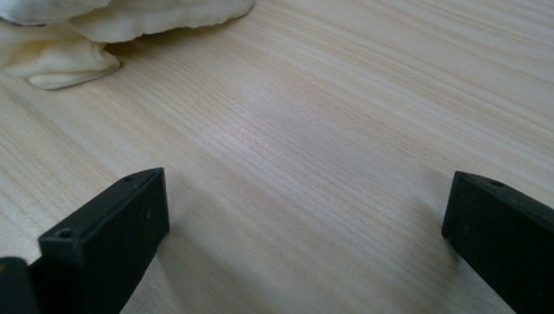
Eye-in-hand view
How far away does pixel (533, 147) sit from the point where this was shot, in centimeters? 11.2 cm
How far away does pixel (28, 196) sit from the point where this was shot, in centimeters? 10.3 cm
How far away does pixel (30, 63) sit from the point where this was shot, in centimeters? 12.3 cm
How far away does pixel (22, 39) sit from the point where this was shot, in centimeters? 11.2 cm
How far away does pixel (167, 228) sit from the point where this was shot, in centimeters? 9.7 cm
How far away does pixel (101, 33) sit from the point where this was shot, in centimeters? 11.3 cm
